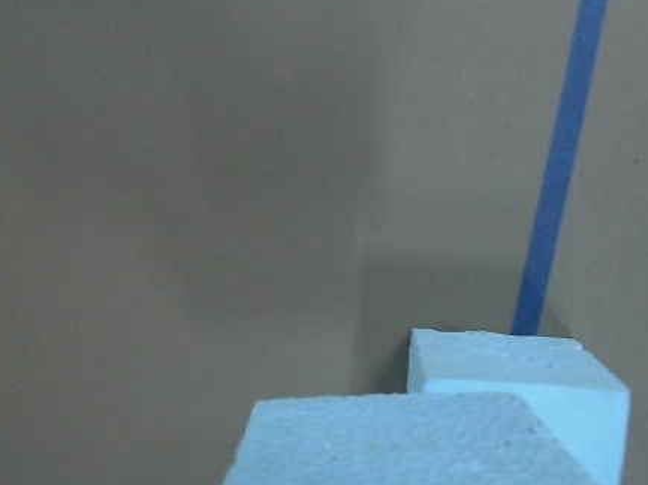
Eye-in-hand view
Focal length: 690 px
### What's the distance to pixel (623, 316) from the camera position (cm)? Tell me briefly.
Pixel (623, 316) sits 25.7 centimetres from the camera.

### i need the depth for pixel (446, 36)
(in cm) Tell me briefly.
Looking through the camera, pixel (446, 36) is about 24.7 centimetres away.

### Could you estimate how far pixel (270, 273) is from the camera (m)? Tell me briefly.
In camera coordinates, pixel (270, 273) has a depth of 0.262 metres.

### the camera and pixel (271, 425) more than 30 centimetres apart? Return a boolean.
False

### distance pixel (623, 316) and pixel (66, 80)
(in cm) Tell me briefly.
The real-world distance between pixel (623, 316) and pixel (66, 80) is approximately 22.4 centimetres.

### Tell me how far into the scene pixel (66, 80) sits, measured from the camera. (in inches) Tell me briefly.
The z-distance from the camera to pixel (66, 80) is 10.1 inches.

